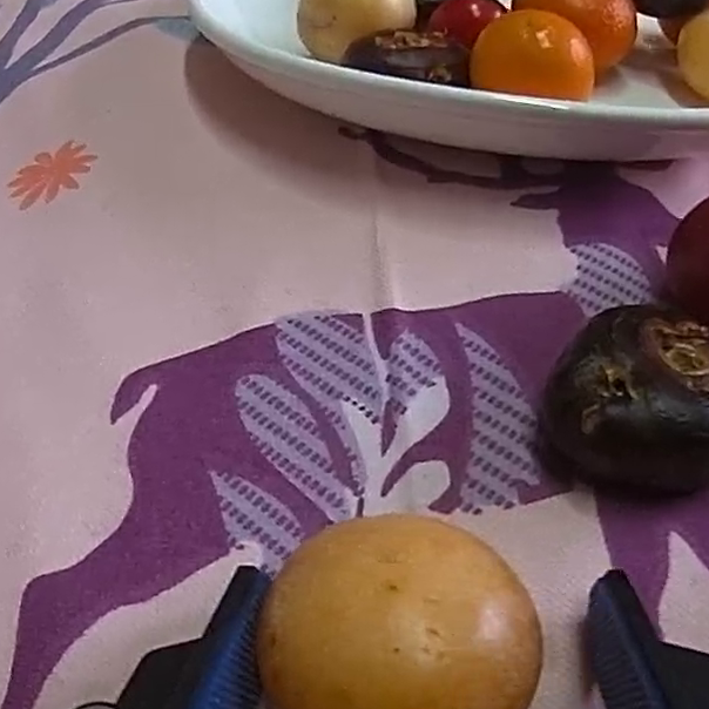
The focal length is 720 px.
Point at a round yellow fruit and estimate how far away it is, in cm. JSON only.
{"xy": [399, 635], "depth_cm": 9.5}
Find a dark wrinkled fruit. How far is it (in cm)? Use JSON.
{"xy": [648, 403], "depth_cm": 13.1}
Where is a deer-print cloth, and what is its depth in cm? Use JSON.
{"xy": [15, 323], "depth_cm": 16.6}
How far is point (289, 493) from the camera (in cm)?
14.1
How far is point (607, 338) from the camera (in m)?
0.140
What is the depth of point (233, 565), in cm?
13.0
